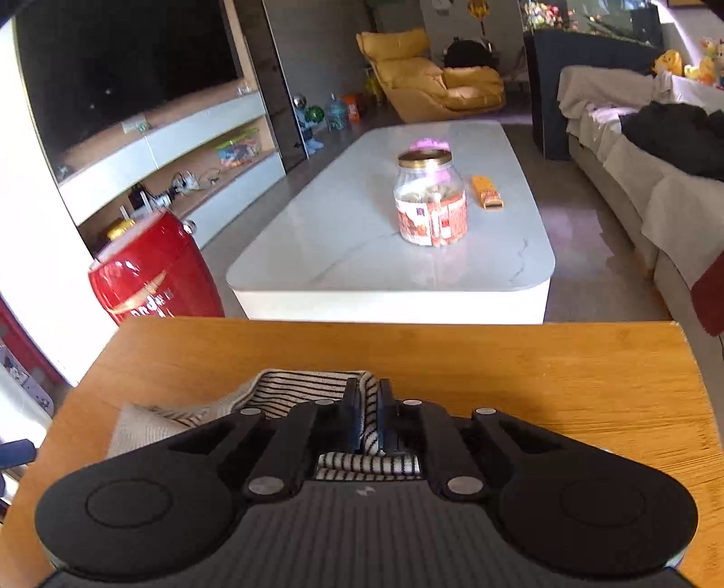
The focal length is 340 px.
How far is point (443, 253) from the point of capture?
0.520 metres

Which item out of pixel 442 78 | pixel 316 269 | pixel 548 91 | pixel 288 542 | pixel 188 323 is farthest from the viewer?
pixel 442 78

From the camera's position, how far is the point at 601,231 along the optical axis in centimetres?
112.6

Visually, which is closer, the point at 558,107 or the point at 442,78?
the point at 558,107

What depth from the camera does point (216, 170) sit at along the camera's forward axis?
2132 mm

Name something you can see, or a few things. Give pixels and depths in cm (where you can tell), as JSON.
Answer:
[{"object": "white coffee table", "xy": [389, 244], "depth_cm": 57.2}, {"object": "striped garment", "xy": [312, 391]}, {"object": "glass jar", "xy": [430, 204]}]

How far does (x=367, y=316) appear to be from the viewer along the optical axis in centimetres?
51.3

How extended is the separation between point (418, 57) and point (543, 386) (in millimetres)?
2699

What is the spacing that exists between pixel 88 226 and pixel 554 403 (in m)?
1.961

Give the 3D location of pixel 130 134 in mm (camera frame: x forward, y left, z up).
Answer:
(1332, 1286, 945)

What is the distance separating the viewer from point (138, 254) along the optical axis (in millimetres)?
534

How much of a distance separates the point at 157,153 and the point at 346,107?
116.69 inches

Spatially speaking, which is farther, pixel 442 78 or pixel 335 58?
pixel 335 58

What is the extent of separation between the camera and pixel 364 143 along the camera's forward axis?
3.934 ft

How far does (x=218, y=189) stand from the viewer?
6.182ft

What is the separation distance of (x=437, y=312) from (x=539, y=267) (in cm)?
16.9

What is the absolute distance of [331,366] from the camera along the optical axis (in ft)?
0.775

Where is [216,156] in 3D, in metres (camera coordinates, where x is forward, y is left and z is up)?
(2.128, 1.086, 1.105)
